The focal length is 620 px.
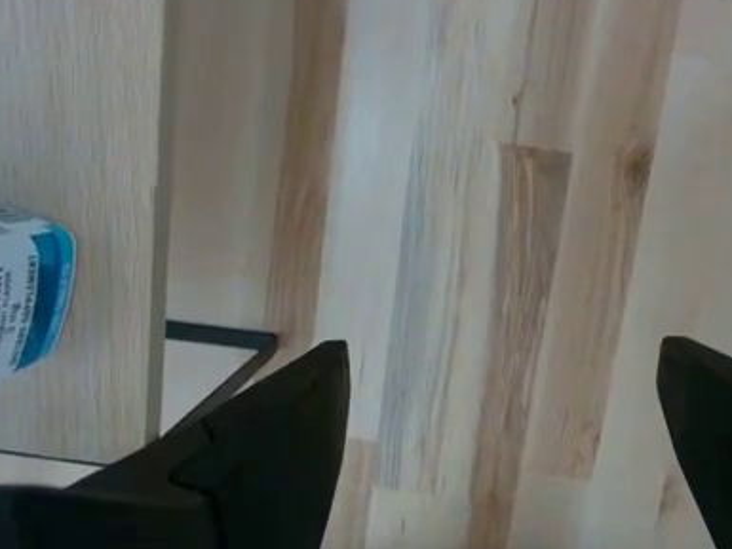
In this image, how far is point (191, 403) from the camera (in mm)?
393

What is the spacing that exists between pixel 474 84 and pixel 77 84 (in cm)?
19.8

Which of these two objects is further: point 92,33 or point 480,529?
point 480,529

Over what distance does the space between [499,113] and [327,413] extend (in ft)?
0.896

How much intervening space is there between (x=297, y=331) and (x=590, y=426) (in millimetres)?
184

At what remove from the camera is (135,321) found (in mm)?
221

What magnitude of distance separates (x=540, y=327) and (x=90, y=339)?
232 mm

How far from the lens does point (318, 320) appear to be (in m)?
0.370

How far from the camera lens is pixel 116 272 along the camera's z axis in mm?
219

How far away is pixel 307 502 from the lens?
8.5 centimetres

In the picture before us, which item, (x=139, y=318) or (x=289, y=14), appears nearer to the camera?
(x=139, y=318)

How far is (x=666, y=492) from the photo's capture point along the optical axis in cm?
35.7

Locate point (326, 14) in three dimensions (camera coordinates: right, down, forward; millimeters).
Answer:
(-21, -141, 335)

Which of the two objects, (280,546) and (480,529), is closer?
(280,546)

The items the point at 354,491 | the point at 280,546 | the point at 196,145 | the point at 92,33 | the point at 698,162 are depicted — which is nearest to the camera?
the point at 280,546

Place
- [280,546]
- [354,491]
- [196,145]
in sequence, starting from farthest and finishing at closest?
[354,491] > [196,145] > [280,546]

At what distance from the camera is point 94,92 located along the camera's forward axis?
209 mm

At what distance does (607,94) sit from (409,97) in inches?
4.26

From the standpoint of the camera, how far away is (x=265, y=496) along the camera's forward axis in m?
0.072

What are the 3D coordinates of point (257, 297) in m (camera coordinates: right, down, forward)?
(-0.062, 0.013, 0.373)

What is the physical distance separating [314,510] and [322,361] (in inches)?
0.83

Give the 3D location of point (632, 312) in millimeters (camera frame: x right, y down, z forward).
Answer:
(154, 22, 339)

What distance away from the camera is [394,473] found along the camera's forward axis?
38.2 centimetres
